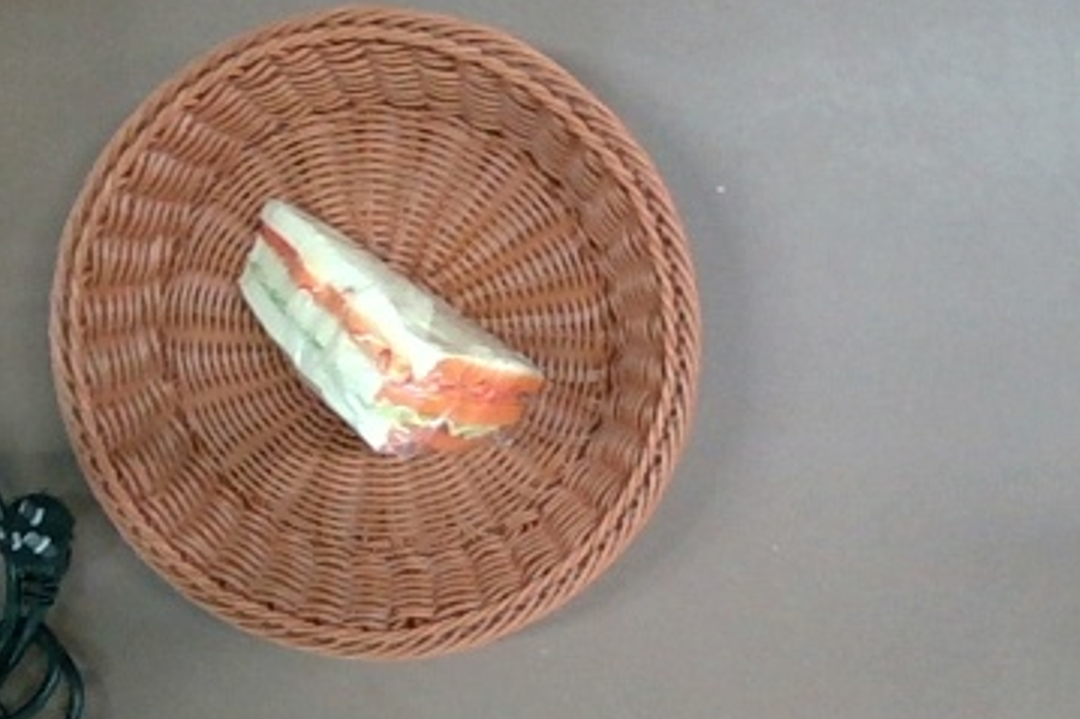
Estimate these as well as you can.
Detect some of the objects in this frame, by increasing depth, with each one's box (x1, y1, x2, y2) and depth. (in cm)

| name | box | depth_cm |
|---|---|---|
| wrapped sandwich | [241, 202, 545, 454] | 45.4 |
| brown wicker basket | [51, 6, 701, 659] | 55.0 |

